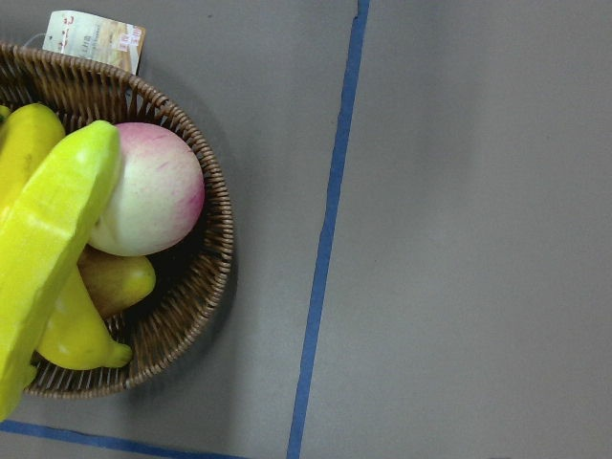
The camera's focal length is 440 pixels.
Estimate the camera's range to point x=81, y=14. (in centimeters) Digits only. 32.0
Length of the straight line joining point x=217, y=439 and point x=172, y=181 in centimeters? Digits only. 21.5
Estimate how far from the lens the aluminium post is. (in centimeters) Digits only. Not in this picture.
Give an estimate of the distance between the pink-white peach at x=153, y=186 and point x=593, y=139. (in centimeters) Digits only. 30.9
